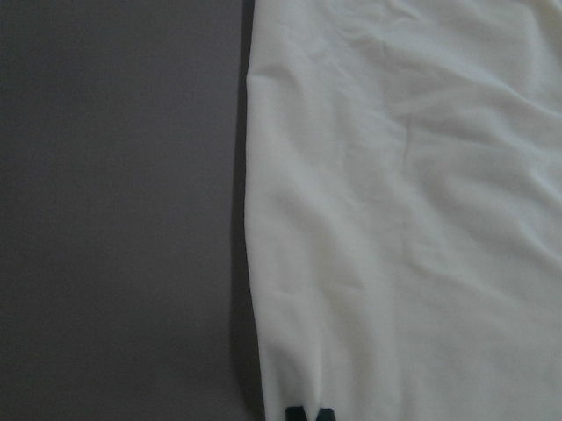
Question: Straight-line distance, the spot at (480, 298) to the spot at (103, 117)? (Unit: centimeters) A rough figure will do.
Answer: I'd say 18 centimeters.

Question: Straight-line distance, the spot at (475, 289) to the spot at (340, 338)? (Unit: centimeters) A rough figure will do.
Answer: I'd say 7 centimeters.

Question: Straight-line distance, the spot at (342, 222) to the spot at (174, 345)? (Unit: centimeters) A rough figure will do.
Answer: I'd say 8 centimeters.

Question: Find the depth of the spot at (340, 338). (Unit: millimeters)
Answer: 161 millimeters from the camera.

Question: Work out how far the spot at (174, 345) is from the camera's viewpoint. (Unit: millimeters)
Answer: 156 millimeters or so.

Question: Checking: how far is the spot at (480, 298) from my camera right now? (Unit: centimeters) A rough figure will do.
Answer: Close to 19 centimeters.

